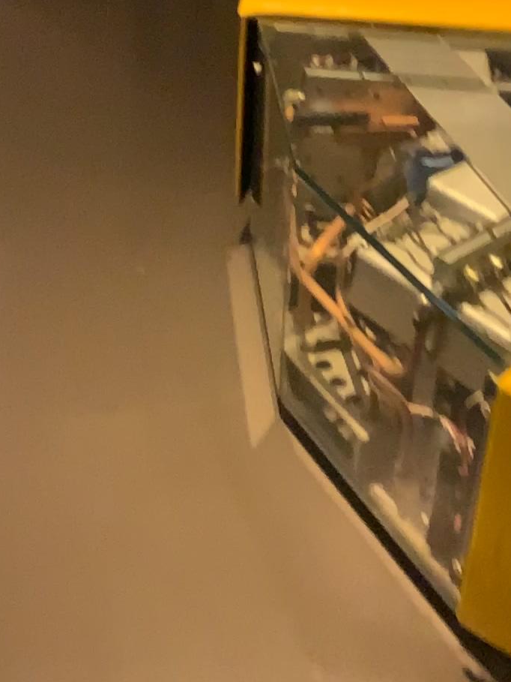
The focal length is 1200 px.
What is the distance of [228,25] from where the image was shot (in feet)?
10.4

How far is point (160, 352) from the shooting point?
2.12 metres

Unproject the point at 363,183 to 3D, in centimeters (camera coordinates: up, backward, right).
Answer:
(24, -183, 16)

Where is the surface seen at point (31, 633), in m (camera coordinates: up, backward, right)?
(-0.38, -1.65, -0.30)

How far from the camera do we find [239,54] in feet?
7.24

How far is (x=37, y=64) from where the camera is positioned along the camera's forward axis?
2938 mm

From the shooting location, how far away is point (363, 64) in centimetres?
199

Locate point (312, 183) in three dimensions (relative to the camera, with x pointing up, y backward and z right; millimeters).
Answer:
(251, -1900, 90)

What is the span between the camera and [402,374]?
5.39ft

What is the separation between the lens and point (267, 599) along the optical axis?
1707 millimetres

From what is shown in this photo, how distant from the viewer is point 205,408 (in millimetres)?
2018

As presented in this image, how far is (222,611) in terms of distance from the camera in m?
1.69
